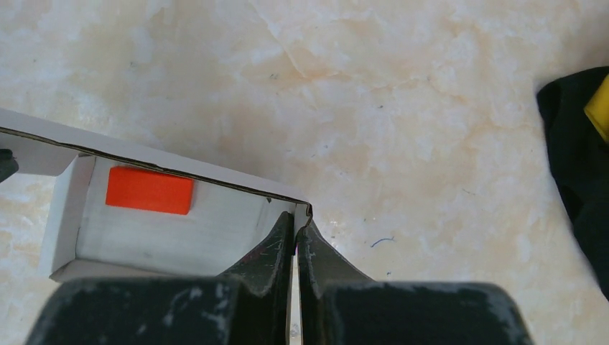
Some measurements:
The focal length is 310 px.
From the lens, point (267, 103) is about 23.5 centimetres away.
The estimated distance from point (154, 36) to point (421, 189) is 23.5 centimetres.
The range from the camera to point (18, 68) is 21.1 centimetres.
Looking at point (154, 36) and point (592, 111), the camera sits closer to point (154, 36).
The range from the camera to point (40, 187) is 21.6 centimetres.
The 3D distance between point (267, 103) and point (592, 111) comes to 26.8 centimetres.
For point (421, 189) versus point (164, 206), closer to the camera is point (164, 206).
